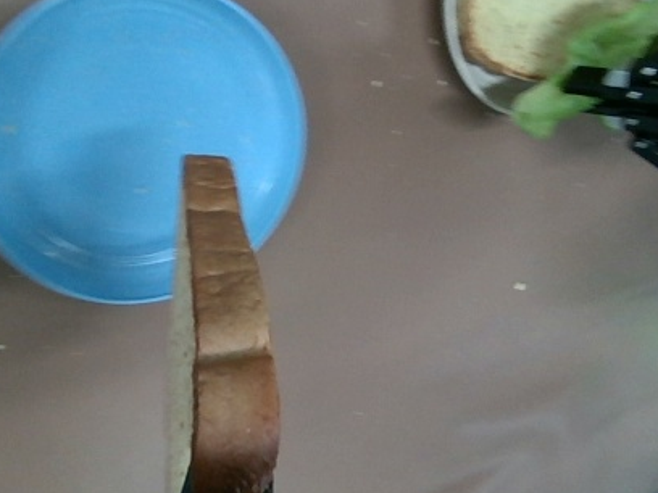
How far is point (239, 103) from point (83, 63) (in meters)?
0.097

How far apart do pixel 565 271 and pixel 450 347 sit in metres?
0.139

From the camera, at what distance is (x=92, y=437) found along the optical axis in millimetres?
462

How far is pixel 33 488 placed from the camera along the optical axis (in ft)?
1.500

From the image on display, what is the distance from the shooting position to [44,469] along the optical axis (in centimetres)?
45.3

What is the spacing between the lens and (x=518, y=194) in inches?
21.82

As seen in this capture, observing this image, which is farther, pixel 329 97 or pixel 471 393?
pixel 471 393

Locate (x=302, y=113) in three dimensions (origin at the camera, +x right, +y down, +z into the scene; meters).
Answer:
(-0.018, -0.089, 0.422)

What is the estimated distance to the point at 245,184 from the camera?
416 millimetres

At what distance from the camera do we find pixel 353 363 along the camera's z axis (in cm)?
55.9

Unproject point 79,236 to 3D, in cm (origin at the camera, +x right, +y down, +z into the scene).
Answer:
(-15.6, -0.7, 37.9)

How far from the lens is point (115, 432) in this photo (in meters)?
0.470

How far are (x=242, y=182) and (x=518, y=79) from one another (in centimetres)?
21.8

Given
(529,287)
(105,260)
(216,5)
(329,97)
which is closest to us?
(216,5)

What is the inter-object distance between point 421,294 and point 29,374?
325 millimetres

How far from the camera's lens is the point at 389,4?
41.4 centimetres

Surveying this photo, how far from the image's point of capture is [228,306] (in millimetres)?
145

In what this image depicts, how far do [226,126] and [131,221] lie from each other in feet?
0.283

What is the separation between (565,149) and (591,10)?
131mm

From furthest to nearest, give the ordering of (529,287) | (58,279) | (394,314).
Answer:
1. (529,287)
2. (394,314)
3. (58,279)

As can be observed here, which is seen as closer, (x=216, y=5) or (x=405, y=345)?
(x=216, y=5)

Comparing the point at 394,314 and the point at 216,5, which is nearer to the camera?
the point at 216,5

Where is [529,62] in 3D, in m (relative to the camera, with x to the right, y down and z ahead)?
(0.140, -0.129, 0.455)
